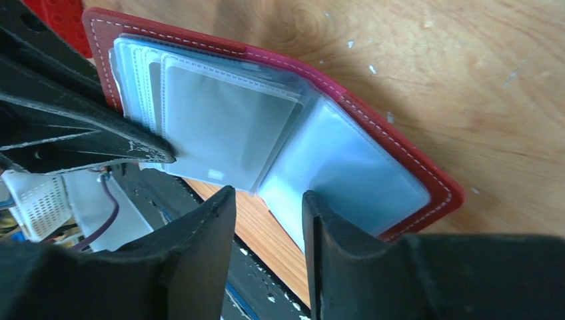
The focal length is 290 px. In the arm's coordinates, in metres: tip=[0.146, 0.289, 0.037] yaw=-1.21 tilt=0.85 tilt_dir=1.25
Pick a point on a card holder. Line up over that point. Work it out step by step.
Card holder: at (346, 157)
Where the gripper would land: (278, 187)
Gap right in the picture ≈ 0.040 m
Gap up in the picture ≈ 0.029 m
Picture right, in the arm's axes = (cos(yaw), sin(yaw)) = (cos(-1.21), sin(-1.21)) = (0.353, -0.936)
Picture up, in the arm's axes = (-sin(yaw), cos(yaw)) = (0.936, 0.353)
Move = gap right × picture right + gap up × picture up = 0.040 × (0.353, -0.936) + 0.029 × (0.936, 0.353) = (0.041, -0.027) m
Target = tip + move = (0.146, 0.289) + (0.041, -0.027) = (0.187, 0.262) m
Distance to move = √(0.041² + (-0.027)²) = 0.049 m
Lined up to begin with (within 0.02 m)? 0.049 ≥ 0.02, so no
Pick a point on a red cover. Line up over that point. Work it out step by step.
Red cover: at (108, 23)
Where the gripper would land: (278, 187)
Gap right in the picture ≈ -0.025 m
Gap up in the picture ≈ 0.080 m
Picture right, in the arm's axes = (cos(yaw), sin(yaw)) = (cos(-1.21), sin(-1.21)) = (0.353, -0.936)
Picture up, in the arm's axes = (-sin(yaw), cos(yaw)) = (0.936, 0.353)
Move = gap right × picture right + gap up × picture up = -0.025 × (0.353, -0.936) + 0.080 × (0.936, 0.353) = (0.066, 0.052) m
Target = tip + move = (0.146, 0.289) + (0.066, 0.052) = (0.212, 0.341) m
Distance to move = √(0.066² + 0.052²) = 0.084 m
Lined up to begin with (within 0.02 m)? 0.084 ≥ 0.02, so no
